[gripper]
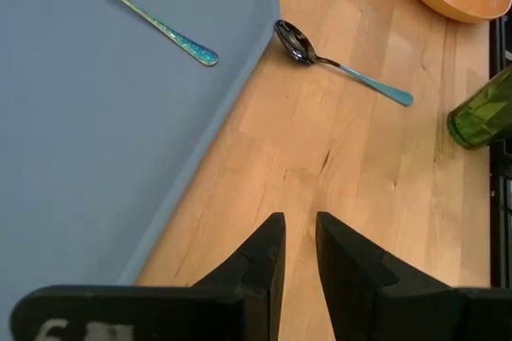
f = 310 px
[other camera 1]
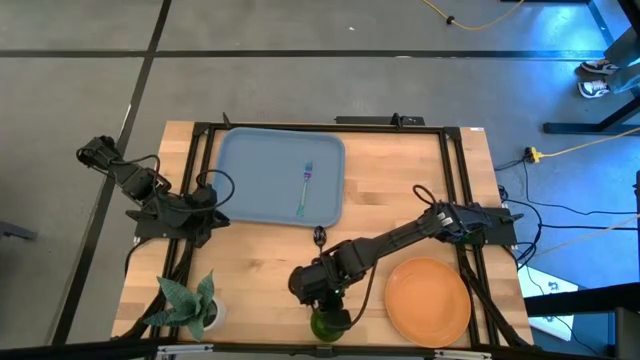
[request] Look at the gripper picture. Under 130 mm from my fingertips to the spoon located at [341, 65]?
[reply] no
